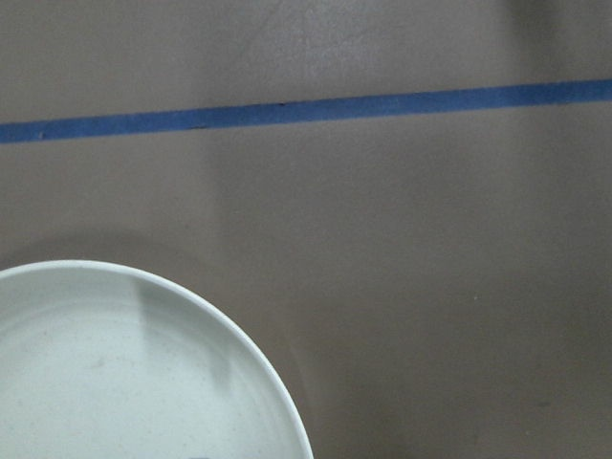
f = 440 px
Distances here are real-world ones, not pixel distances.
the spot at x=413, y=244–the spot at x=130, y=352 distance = 5.5 inches
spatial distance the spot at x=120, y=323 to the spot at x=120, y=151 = 3.2 inches
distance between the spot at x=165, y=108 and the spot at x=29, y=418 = 6.2 inches
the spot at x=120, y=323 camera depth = 8.0 inches
